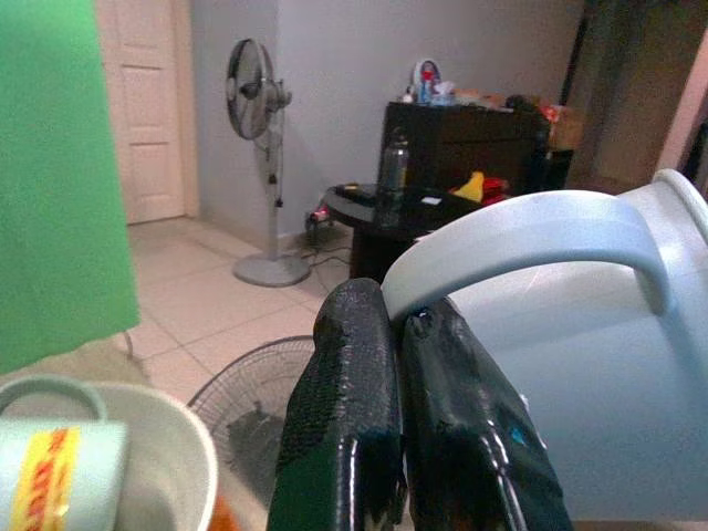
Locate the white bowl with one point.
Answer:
(166, 465)
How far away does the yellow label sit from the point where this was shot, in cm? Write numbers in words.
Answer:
twenty centimetres
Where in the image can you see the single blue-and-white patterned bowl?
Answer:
not in the image
